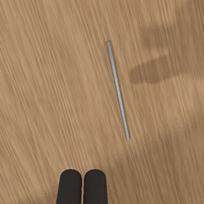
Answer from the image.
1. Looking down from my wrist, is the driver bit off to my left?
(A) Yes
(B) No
(B) No
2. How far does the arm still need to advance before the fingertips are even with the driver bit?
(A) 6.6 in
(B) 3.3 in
(B) 3.3 in
